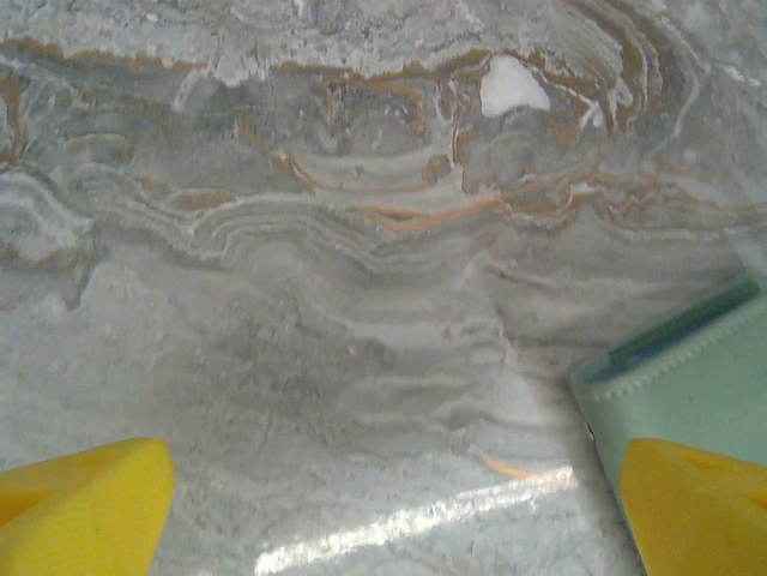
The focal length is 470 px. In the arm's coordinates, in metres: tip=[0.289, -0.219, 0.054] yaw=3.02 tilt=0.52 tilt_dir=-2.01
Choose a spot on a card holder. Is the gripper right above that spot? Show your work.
Card holder: pixel (686, 383)
Spot straight below the gripper: (371, 419)
Offset right in the image ≈ 0.082 m
Offset up in the image ≈ 0.011 m
Image right, in the arm's axes = (cos(yaw), sin(yaw)) = (cos(3.02), sin(3.02)) = (-0.993, 0.121)
Image up, in the arm's axes = (-sin(yaw), cos(yaw)) = (-0.121, -0.993)
Move = offset right × image right + offset up × image up = 0.082 × (-0.993, 0.121) + 0.011 × (-0.121, -0.993) = (-0.083, -0.001) m
Goal = tip + move = (0.289, -0.219) + (-0.083, -0.001) = (0.206, -0.220) m
Length of the move = √((-0.083)² + (-0.001)²) = 0.083 m
Lined up (within 0.02 m)? 0.083 ≥ 0.02, so no
